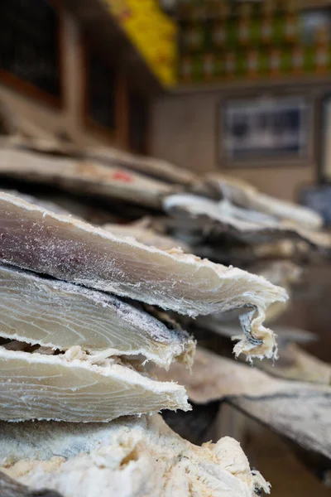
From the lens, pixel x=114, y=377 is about 5.9 feet away.
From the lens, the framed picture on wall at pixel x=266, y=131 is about 13.1 feet away.
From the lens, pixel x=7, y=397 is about 6.0 feet away.
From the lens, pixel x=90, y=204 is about 7.8 feet away.
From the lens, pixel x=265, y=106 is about 13.1 feet away.
